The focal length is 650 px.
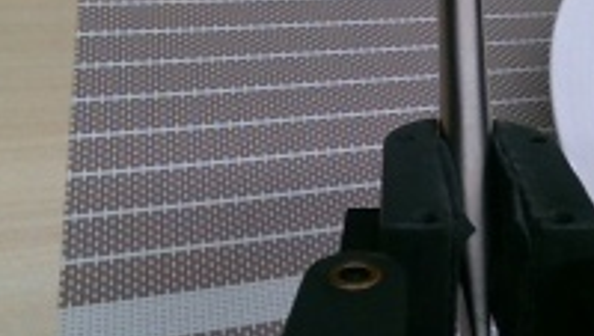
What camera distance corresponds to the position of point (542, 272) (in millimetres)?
75

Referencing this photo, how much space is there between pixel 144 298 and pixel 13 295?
30 mm

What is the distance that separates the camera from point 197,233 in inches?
7.15

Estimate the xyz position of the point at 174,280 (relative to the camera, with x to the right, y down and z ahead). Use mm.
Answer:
(-31, 29, 175)

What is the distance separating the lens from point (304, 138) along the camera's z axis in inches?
7.80

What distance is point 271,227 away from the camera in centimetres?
18.3

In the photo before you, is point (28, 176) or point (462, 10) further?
point (28, 176)

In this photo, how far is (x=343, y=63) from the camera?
0.21 meters

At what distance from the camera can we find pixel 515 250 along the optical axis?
80 millimetres

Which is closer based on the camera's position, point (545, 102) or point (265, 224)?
point (265, 224)

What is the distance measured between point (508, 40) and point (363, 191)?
0.08 meters

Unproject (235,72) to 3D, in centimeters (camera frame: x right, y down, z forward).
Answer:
(-1.8, -3.0, 21.0)

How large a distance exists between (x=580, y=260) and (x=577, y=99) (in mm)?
108

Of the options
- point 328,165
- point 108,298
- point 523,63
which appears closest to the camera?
point 108,298

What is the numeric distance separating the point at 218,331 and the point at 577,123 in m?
0.11

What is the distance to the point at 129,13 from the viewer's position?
0.22 meters

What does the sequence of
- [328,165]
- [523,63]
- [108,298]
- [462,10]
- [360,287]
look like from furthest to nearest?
[523,63]
[328,165]
[108,298]
[462,10]
[360,287]

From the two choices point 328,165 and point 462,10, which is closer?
point 462,10

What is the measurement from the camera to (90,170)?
0.19m

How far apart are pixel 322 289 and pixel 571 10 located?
0.501 feet

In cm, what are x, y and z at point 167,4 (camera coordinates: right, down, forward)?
(-4.2, -5.4, 22.3)

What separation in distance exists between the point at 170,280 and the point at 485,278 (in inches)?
4.10

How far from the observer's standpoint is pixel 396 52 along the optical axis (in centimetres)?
21.7
